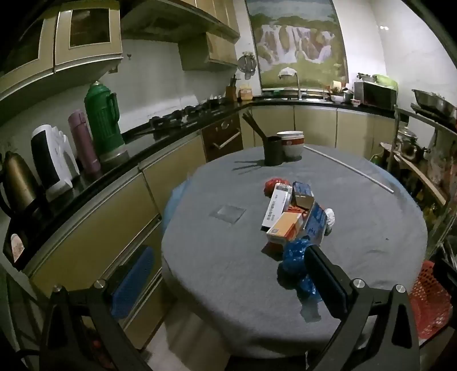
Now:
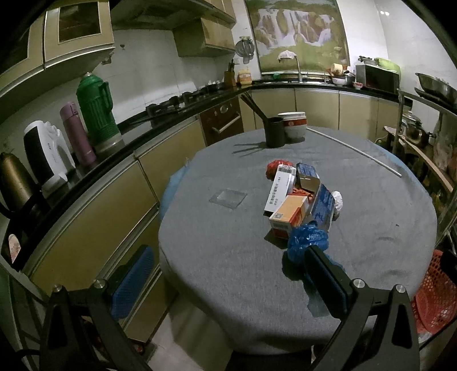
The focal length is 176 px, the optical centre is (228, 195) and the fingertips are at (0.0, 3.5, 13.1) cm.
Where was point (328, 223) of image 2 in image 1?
[320, 238]
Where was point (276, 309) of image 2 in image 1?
[271, 314]
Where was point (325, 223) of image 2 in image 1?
[317, 237]
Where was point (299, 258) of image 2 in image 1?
[293, 268]
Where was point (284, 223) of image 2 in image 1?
[280, 237]
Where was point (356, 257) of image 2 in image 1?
[347, 268]
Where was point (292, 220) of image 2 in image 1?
[287, 234]
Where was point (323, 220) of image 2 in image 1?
[316, 235]
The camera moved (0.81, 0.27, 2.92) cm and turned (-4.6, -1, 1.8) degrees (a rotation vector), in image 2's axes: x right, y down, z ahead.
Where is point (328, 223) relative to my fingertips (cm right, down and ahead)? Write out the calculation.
Same point in image 1: (320, 238)
Lens distortion: too large to triangulate
Depth ≈ 26.6 cm
Right of the camera ≈ 17.4 cm
Down from the camera ≈ 4.8 cm
Offset = (right, down, depth) − fingertips = (17.4, 4.8, 26.6) − (0.0, 3.5, 13.1) = (17.4, 1.3, 13.5) cm
Is that point where the fingertips would close? no
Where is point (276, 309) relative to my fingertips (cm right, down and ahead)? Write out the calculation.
Same point in image 1: (271, 314)
Lens distortion: too large to triangulate
Depth ≈ 21.5 cm
Right of the camera ≈ 7.2 cm
Down from the camera ≈ 17.0 cm
Offset = (right, down, depth) − fingertips = (7.2, 17.0, 21.5) − (0.0, 3.5, 13.1) = (7.2, 13.5, 8.4) cm
Is that point where the fingertips would close? no
